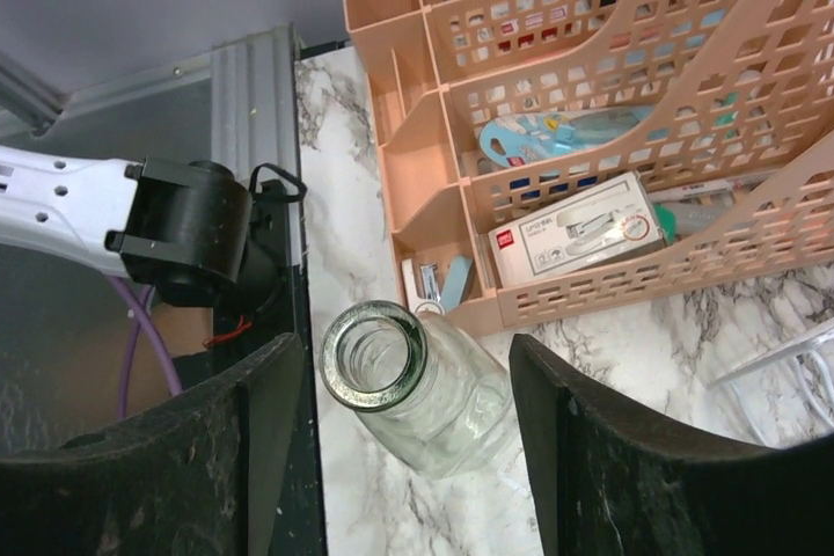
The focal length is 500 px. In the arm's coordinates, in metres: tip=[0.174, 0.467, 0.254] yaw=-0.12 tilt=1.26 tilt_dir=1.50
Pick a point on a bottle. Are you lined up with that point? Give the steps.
Bottle: at (407, 370)
Spot straight below the gripper: (407, 345)
Gap right in the image ~ 0.003 m
Gap up in the image ~ -0.012 m
Image right, in the arm's axes = (cos(yaw), sin(yaw)) = (cos(-0.12), sin(-0.12)) = (0.993, -0.120)
Image up, in the arm's axes = (-sin(yaw), cos(yaw)) = (0.120, 0.993)
Move = gap right * image right + gap up * image up = 0.003 * (0.993, -0.120) + (-0.012) * (0.120, 0.993) = (0.002, -0.012) m
Target = tip + move = (0.174, 0.467) + (0.002, -0.012) = (0.176, 0.455) m
Distance to move = sqrt(0.002**2 + (-0.012)**2) = 0.012 m
Lined up (within 0.02 m)? 0.012 < 0.02, so yes
